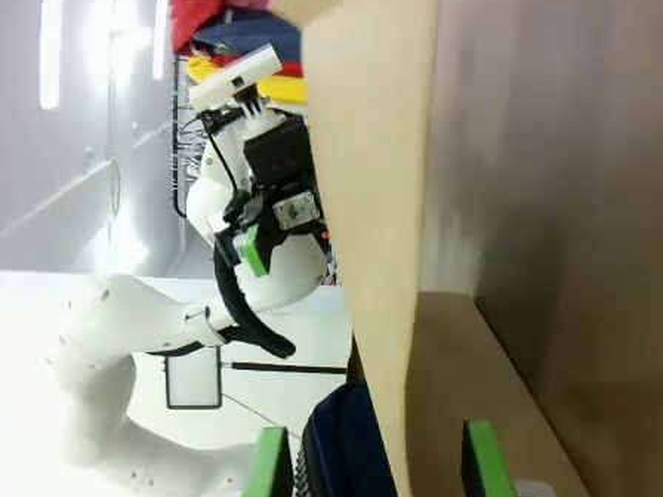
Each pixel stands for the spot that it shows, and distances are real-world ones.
The estimated distance from the spot at (147, 154) to the spot at (412, 410) is 5.2 metres.
In camera coordinates, the spot at (147, 154) has a depth of 5.0 metres.
Measured from the camera, the spot at (114, 172) is 4.1 metres away.
